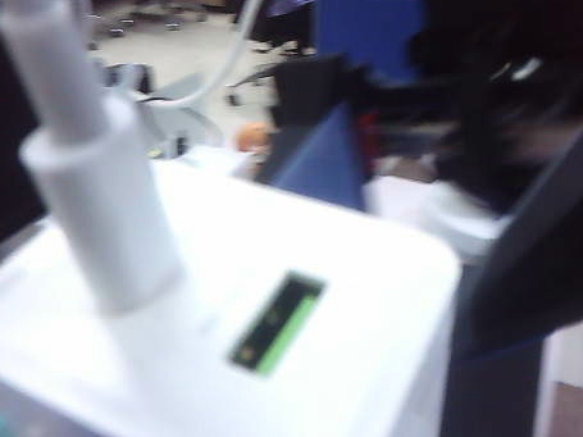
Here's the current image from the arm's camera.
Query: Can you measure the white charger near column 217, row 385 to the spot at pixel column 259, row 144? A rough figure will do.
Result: The white charger near column 217, row 385 and the spot at pixel column 259, row 144 are 827 mm apart.
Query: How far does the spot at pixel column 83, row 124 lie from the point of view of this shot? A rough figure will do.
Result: The camera is separated from the spot at pixel column 83, row 124 by 48 mm.
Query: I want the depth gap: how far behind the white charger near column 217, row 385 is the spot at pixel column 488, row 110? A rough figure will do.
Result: The camera's distance to the spot at pixel column 488, row 110 is greater than its distance to the white charger near column 217, row 385 by 104 mm.
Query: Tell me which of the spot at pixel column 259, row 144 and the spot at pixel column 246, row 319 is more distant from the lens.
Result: Of the spot at pixel column 259, row 144 and the spot at pixel column 246, row 319, the one sitting further away is the spot at pixel column 259, row 144.
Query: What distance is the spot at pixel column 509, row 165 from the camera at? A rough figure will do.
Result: Along the camera's viewing axis, the spot at pixel column 509, row 165 is 158 mm out.
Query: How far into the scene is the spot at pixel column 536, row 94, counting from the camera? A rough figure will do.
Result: In camera coordinates, the spot at pixel column 536, row 94 has a depth of 152 mm.
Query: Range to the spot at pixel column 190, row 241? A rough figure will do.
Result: The camera's distance to the spot at pixel column 190, row 241 comes out to 64 mm.
